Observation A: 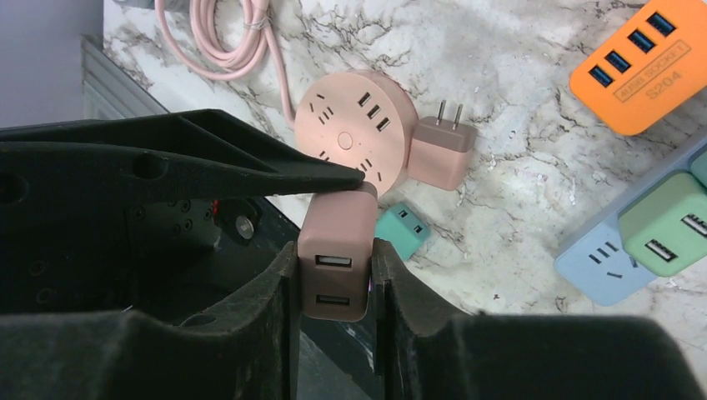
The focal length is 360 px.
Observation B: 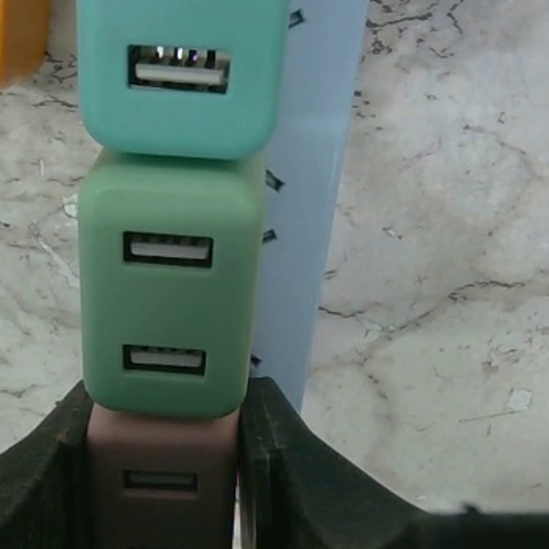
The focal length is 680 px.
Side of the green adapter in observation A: right.
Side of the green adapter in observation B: left.
